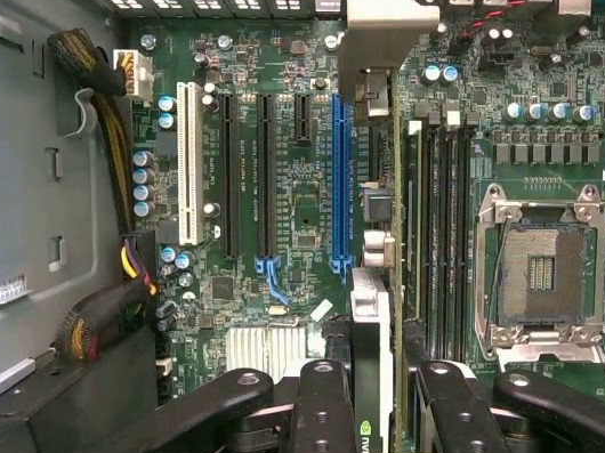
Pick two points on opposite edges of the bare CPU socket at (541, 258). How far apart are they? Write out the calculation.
Physical span ≈ 8.0 cm
Opposite edges: (541, 202), (541, 342)
Span in the image = 342 − 202 = 140 px
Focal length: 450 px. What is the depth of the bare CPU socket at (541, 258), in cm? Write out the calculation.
Depth = focal length × physical span ÷ span in the image = 450 × 8.0 ÷ 140 = 25.7 cm
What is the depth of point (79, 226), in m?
0.21
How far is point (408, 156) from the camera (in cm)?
25.1
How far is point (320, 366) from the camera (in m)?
0.11
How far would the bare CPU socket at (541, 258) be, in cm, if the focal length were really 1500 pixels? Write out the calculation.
Depth = focal length × physical span ÷ span in the image = 1500 × 8.0 ÷ 140 = 85.7 cm
